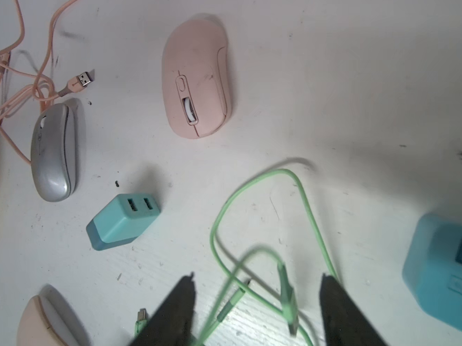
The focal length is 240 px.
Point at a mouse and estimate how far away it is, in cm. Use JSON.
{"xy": [195, 86], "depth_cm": 19.4}
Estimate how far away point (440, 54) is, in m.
0.162
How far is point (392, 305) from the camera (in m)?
0.156
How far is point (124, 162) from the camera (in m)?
0.256
